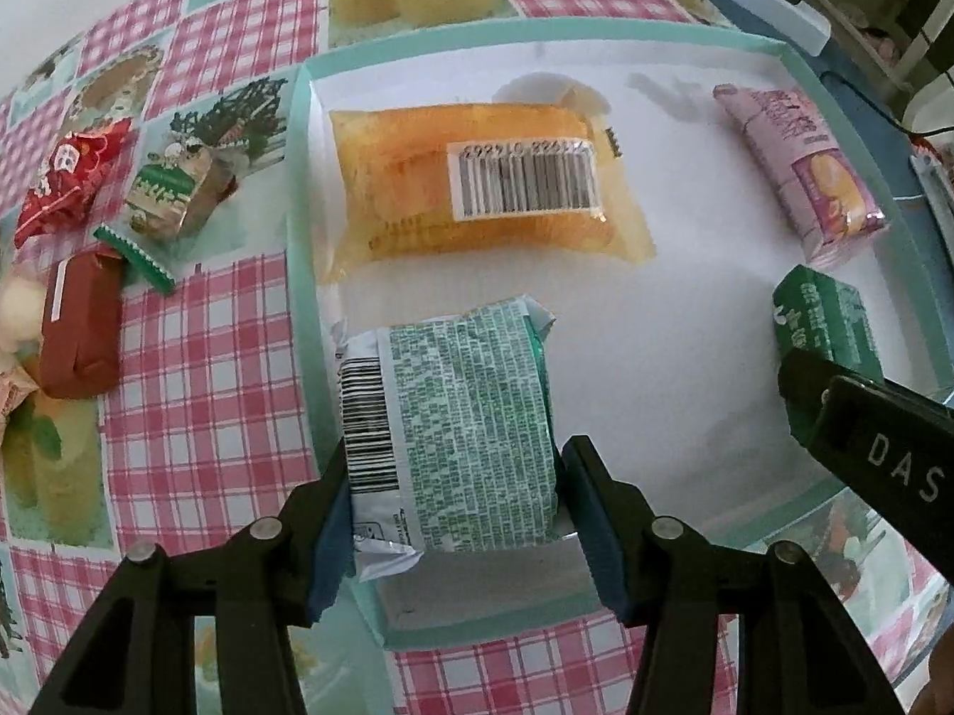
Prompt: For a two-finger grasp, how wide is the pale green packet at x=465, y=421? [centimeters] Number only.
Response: 4.9

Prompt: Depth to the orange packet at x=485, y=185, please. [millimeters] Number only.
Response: 127

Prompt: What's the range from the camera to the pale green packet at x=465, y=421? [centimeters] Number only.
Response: 10.0

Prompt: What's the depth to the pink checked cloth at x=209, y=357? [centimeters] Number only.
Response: 15.7

